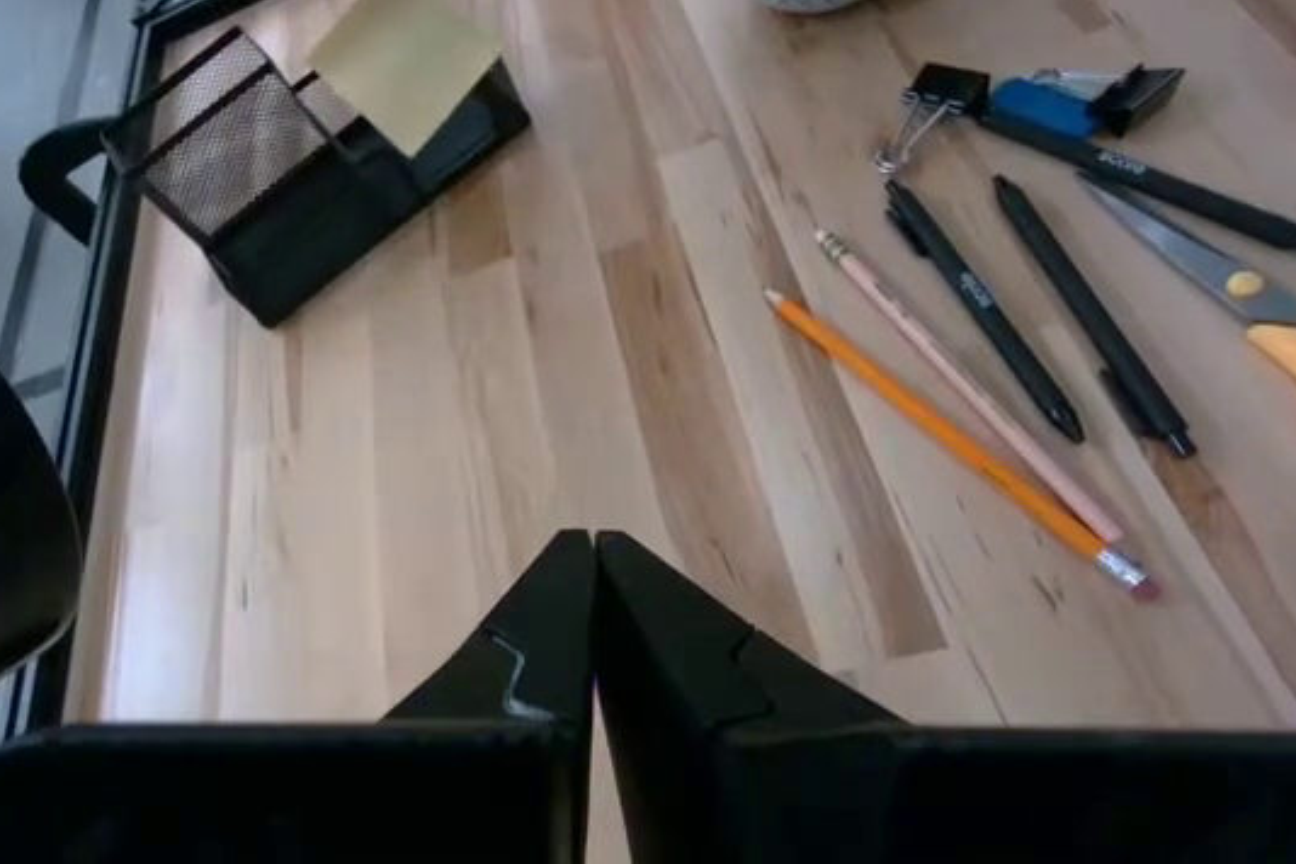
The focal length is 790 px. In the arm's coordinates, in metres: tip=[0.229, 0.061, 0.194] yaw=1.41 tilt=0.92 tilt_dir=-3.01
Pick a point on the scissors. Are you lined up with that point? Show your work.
Scissors: pixel (1260, 302)
Spot straight below the gripper: (772, 758)
Error right in the image ≈ 0.201 m
Error up in the image ≈ 0.149 m
Image right, in the arm's axes = (cos(yaw), sin(yaw)) = (cos(1.41), sin(1.41)) = (0.160, 0.987)
Image up, in the arm's axes = (-sin(yaw), cos(yaw)) = (-0.987, 0.160)
Move = error right × image right + error up × image up = 0.201 × (0.160, 0.987) + 0.149 × (-0.987, 0.160) = (-0.115, 0.222) m
Target = tip + move = (0.229, 0.061) + (-0.115, 0.222) = (0.114, 0.283) m
Distance to move = √((-0.115)² + 0.222²) = 0.250 m
Lined up (within 0.02 m)? 0.250 ≥ 0.02, so no
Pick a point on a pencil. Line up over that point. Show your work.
Pencil: pixel (1032, 501)
Spot straight below the gripper: (772, 758)
Error right in the image ≈ 0.106 m
Error up in the image ≈ 0.082 m
Image right, in the arm's axes = (cos(yaw), sin(yaw)) = (cos(1.41), sin(1.41)) = (0.160, 0.987)
Image up, in the arm's axes = (-sin(yaw), cos(yaw)) = (-0.987, 0.160)
Move = error right × image right + error up × image up = 0.106 × (0.160, 0.987) + 0.082 × (-0.987, 0.160) = (-0.064, 0.118) m
Target = tip + move = (0.229, 0.061) + (-0.064, 0.118) = (0.165, 0.179) m
Distance to move = √((-0.064)² + 0.118²) = 0.134 m
Lined up to begin with (within 0.02 m)? 0.134 ≥ 0.02, so no
